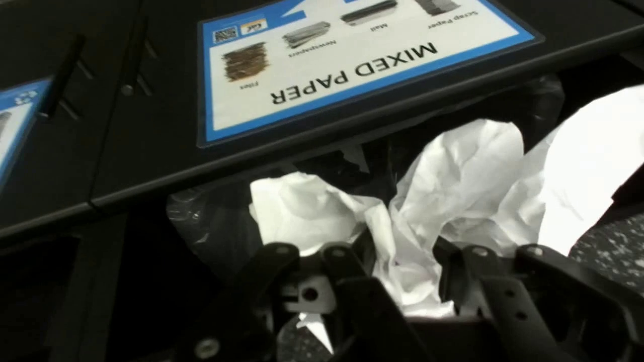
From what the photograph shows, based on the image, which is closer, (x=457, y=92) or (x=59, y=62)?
(x=457, y=92)

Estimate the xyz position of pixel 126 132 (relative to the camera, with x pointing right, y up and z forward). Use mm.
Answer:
(-180, 46, 338)

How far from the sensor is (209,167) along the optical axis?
289mm

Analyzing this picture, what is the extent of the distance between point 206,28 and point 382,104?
273mm

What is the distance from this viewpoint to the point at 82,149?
336 mm

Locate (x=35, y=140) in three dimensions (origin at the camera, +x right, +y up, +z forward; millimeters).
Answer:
(-280, 42, 360)

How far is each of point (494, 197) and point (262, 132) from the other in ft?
0.637

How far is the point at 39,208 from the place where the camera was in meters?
0.295

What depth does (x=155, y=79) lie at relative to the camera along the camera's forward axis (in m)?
0.391

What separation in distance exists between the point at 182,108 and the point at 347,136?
0.160 metres

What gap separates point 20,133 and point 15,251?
141 millimetres

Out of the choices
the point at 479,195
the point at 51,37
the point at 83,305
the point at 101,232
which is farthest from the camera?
the point at 51,37

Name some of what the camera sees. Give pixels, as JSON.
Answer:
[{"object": "paper", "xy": [458, 171]}]

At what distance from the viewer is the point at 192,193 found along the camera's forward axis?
1.120 feet

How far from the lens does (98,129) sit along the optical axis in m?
0.351

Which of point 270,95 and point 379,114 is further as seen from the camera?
point 270,95

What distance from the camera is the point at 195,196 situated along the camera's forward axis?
0.347 meters

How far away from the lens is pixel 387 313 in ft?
0.281
